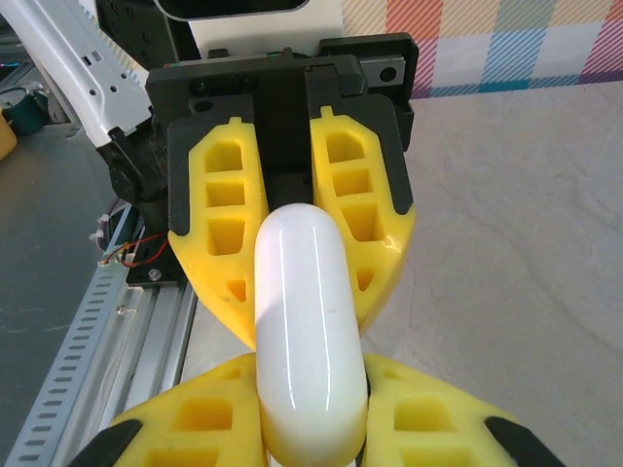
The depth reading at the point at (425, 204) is 0.47 m.
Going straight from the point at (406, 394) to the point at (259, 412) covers 0.03 m.
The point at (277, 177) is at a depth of 0.15 m.
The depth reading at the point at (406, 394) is 0.07 m.
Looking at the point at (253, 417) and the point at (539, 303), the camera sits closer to the point at (253, 417).
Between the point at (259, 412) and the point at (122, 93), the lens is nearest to the point at (259, 412).
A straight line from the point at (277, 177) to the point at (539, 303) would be 0.33 m long.
